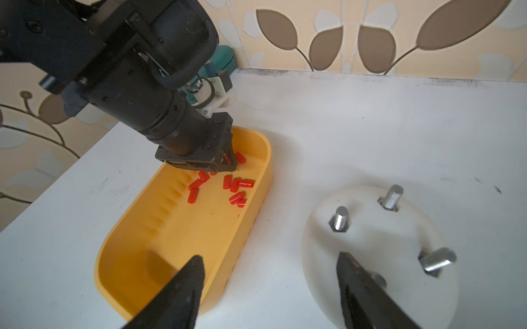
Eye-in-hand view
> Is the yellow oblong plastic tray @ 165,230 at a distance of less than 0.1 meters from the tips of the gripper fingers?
no
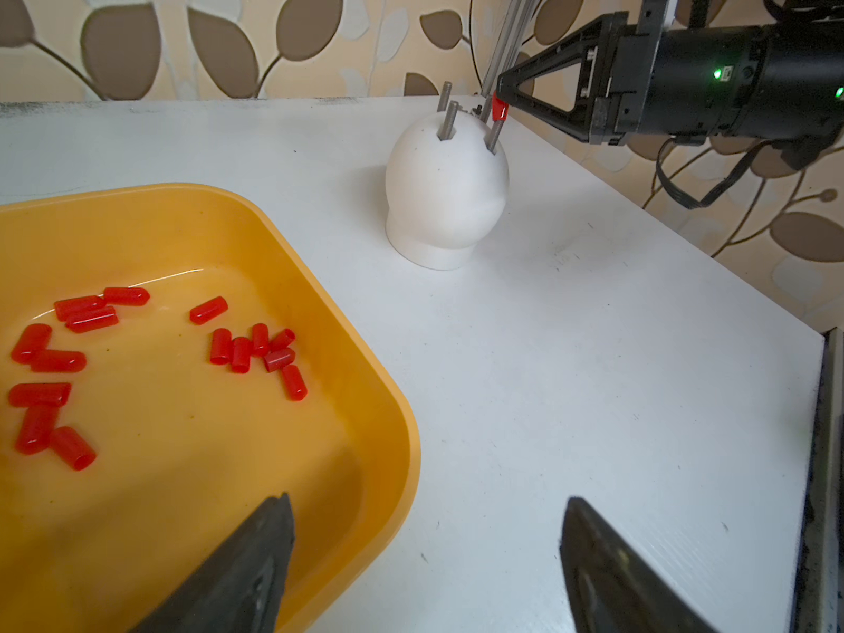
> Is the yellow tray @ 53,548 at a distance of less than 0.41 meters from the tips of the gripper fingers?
yes
